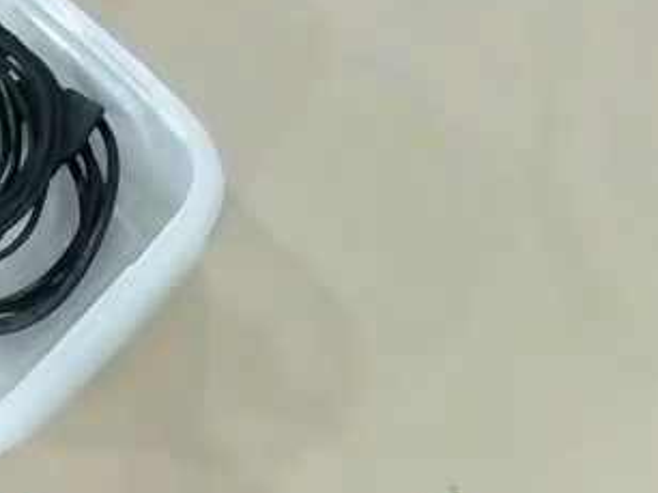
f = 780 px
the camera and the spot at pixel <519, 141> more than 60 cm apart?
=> no
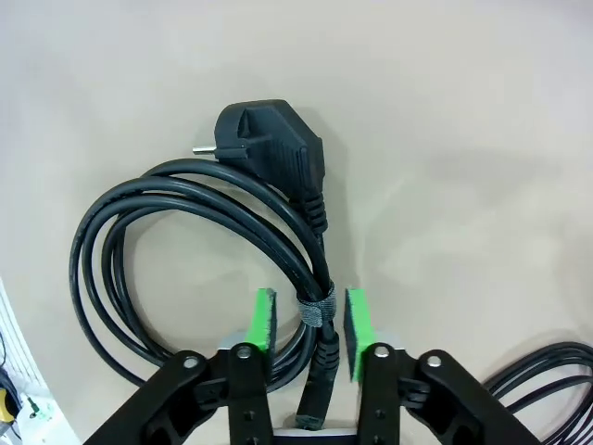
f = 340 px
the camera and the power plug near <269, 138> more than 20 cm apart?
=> no
